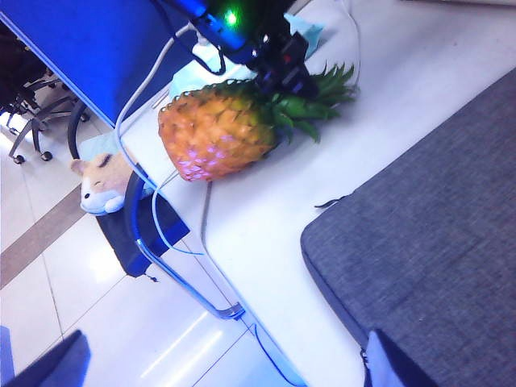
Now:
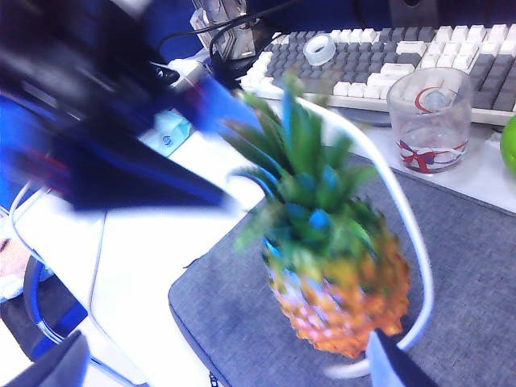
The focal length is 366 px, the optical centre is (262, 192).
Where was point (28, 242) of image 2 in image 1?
[132, 156]
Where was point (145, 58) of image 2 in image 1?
moved
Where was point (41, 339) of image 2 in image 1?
[137, 255]
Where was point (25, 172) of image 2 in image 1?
moved
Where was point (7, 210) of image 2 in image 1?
[114, 122]
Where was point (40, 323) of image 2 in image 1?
[138, 240]
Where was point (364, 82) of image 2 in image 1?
out of view
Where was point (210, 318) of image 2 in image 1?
[363, 279]
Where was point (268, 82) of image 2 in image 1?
out of view
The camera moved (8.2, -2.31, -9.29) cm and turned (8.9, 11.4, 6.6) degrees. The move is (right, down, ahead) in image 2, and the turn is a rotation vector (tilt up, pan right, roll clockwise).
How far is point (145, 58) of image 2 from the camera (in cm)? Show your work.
Same point in image 1: it moved, so can't triangulate
Estimated depth ≈ 22.9 cm
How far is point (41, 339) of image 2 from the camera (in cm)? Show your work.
Same point in image 1: (137, 255)
Lens distortion: small
Corrected for the turn = (137, 255) rotated by (-8.9, -11.4, -6.6) degrees = (53, 346)
Parallax in x = 53 − 41 = 12 px
Pixels from centre = 53 − 262 = -209 px
Depth = (focal length × move right − pixels from centre × move ahead) / parallax = (366 × 8.2 − (-209) × (-9.29)) / 12 = (3001.2 − 1941.61) / 12 = 1059.59 / 12 = 88.3 cm
